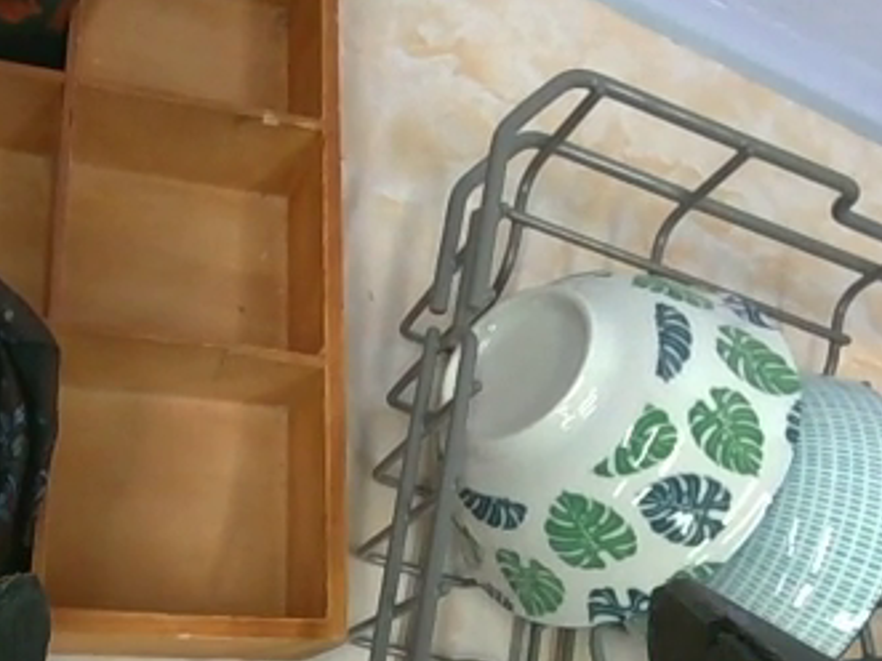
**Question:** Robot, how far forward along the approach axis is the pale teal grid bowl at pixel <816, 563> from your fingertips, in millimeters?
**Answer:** The pale teal grid bowl at pixel <816, 563>: 85mm.

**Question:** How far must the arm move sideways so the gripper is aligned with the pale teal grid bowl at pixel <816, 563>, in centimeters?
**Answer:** 12.9cm to the right, approximately.

